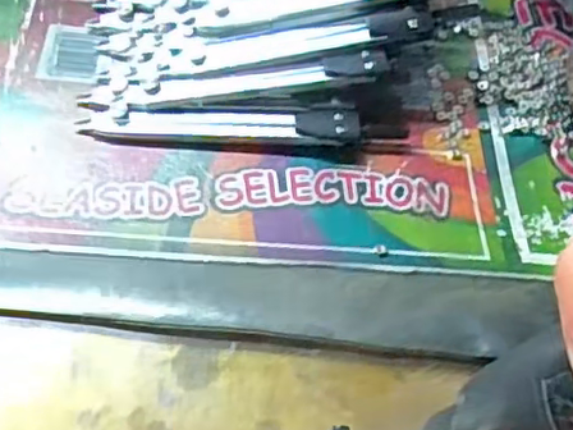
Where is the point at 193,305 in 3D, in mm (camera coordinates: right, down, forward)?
(-28, 27, 229)

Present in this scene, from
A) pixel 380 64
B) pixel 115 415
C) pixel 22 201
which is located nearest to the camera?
pixel 115 415

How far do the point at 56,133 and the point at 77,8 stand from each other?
0.218 ft

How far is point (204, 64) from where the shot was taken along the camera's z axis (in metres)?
0.272

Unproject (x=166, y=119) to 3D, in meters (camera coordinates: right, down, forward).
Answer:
(-0.042, -0.034, 0.268)

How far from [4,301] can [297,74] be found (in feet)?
0.414

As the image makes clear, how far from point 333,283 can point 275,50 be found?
0.299 feet

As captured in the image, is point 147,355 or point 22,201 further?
point 22,201

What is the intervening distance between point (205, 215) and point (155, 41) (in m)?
0.074

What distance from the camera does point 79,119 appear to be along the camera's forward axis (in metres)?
0.267

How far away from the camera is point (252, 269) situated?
23.8 cm

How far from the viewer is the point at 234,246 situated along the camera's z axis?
0.243 meters

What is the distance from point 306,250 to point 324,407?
51mm

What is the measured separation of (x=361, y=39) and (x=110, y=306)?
0.426 feet

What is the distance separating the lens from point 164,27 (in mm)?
281

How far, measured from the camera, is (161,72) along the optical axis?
0.888 feet

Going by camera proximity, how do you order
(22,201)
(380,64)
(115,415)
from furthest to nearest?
1. (380,64)
2. (22,201)
3. (115,415)

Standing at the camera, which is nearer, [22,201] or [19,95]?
[22,201]

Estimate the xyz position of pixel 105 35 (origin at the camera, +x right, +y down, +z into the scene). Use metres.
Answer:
(-0.070, -0.069, 0.290)

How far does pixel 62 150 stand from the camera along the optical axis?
261mm

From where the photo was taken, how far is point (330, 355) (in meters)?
0.227

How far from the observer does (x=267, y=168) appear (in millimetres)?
265
